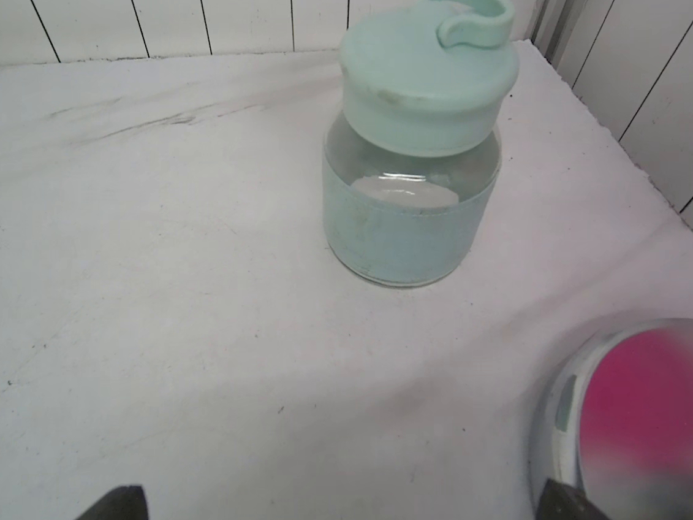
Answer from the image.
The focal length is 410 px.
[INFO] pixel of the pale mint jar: <417, 162>
